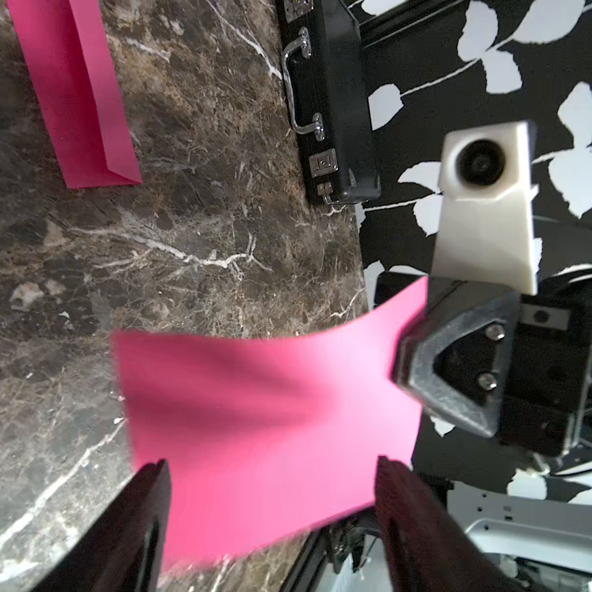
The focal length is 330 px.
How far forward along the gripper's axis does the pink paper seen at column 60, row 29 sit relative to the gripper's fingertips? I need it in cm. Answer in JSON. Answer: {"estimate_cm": 19.3}
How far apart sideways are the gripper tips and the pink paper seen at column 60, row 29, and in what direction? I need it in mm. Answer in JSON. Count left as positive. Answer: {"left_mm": 134}
